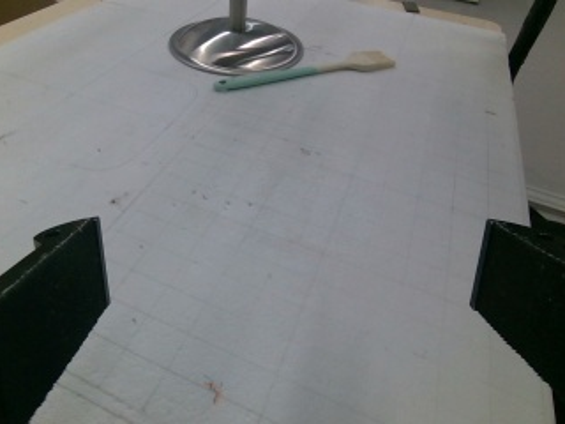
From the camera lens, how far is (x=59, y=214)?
22.9 cm

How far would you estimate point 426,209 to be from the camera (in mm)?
274

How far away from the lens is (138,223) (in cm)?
23.2

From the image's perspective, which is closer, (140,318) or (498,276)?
(498,276)

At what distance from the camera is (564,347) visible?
0.241 feet

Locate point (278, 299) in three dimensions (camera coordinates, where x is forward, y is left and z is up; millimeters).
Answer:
(209, 3, -48)

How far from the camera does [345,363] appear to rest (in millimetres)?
189

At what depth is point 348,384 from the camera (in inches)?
7.18

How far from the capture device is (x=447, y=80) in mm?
419

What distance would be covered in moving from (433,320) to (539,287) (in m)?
0.144

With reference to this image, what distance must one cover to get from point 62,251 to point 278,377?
13.3 cm

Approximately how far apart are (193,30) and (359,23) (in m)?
0.222

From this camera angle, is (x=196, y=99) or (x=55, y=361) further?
(x=196, y=99)

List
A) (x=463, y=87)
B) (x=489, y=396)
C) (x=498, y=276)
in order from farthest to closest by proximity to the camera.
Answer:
1. (x=463, y=87)
2. (x=489, y=396)
3. (x=498, y=276)

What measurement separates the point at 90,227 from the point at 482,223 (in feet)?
0.842

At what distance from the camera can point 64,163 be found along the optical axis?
0.261 m

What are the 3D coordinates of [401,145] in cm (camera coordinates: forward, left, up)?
(32.3, -9.7, 5.5)

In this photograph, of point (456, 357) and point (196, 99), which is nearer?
point (456, 357)

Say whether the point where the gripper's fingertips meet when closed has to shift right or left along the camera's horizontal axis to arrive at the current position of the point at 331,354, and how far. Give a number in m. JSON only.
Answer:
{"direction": "right", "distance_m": 0.024}

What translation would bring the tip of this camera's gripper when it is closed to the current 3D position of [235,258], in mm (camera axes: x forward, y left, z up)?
(110, 28, -20)

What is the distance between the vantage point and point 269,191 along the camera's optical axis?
0.875 ft

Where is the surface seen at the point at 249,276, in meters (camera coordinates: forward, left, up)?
(0.217, 0.019, -0.037)

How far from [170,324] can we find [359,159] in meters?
0.190

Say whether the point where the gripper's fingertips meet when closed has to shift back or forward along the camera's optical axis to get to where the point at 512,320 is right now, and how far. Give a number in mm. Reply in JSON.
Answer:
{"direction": "back", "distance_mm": 28}

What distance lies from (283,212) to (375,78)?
0.736 ft

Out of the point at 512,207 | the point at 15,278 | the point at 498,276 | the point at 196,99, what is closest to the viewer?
the point at 15,278

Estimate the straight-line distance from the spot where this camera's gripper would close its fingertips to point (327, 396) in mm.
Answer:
102
